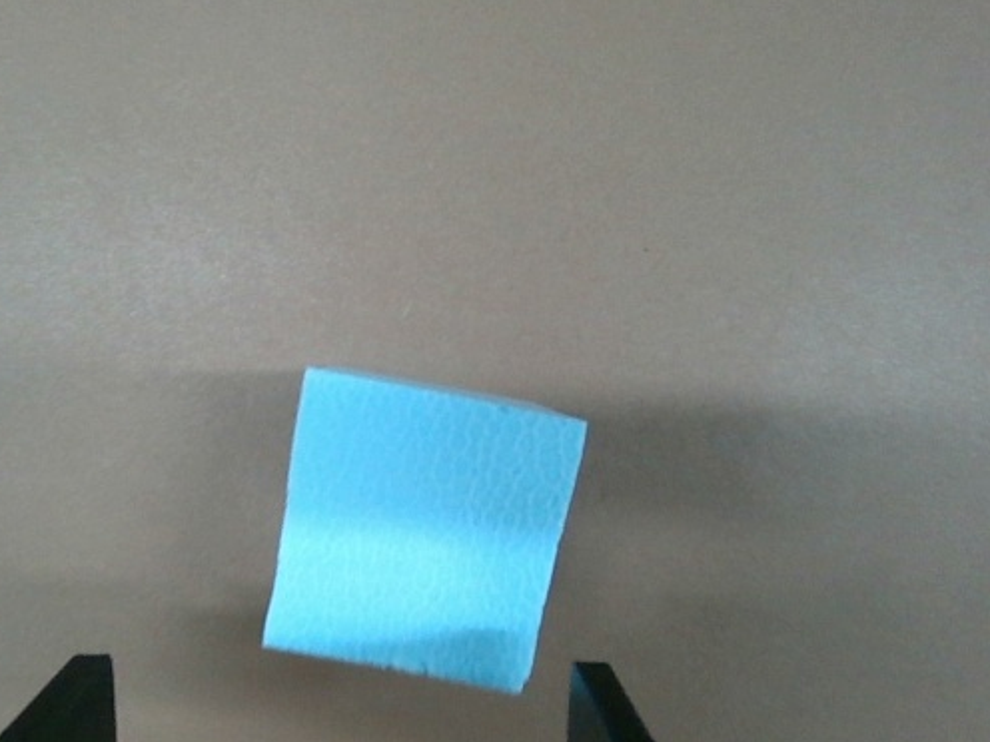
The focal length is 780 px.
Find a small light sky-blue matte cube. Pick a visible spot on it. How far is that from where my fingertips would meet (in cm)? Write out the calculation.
Where the fingertips would meet: pixel (342, 707), depth ≈ 16.4 cm
Small light sky-blue matte cube: pixel (428, 491), depth ≈ 14.6 cm
Ahead = object depth − fingertip depth = 14.6 − 16.4 = -1.8 cm
Right of the fingertips ≈ 1.7 cm
Down from the fingertips ≈ -4.8 cm
Straight-line distance = √(ahead² + right² + down²) = √((-1.8)² + 1.7² + (-4.8)²) = 5.4 cm
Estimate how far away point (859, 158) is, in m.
0.215
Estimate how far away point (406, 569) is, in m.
0.146
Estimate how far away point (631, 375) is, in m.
0.218
